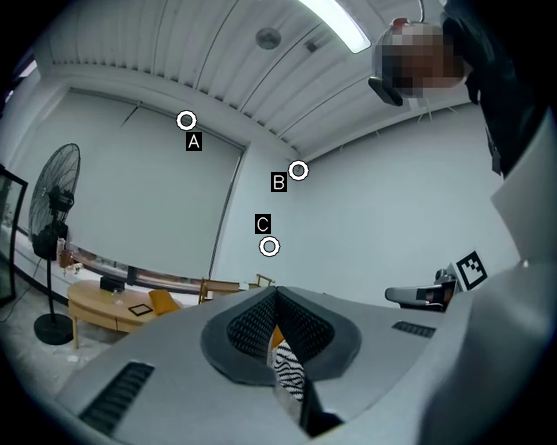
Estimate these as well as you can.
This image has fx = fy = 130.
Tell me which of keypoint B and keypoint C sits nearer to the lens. keypoint C
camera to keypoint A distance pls 1.24 m
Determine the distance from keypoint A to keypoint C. 2.00 m
